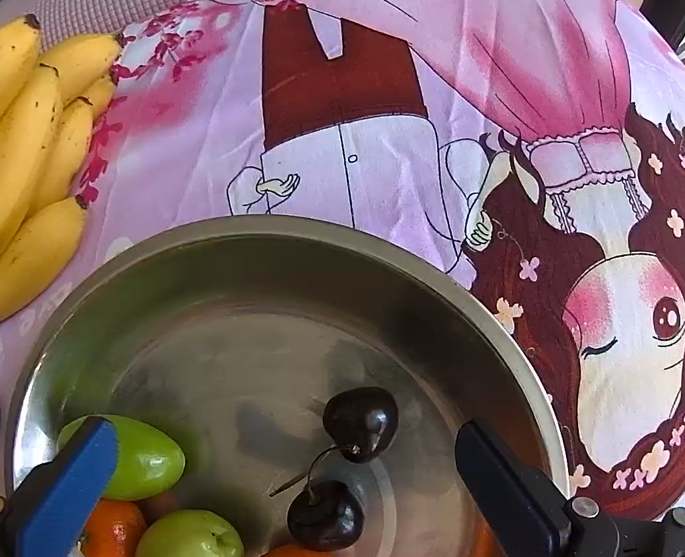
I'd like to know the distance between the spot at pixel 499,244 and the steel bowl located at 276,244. 9.2 centimeters
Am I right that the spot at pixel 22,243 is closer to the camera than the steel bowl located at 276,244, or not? nope
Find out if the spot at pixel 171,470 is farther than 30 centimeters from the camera nope
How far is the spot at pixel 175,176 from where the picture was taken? 19.1 centimeters
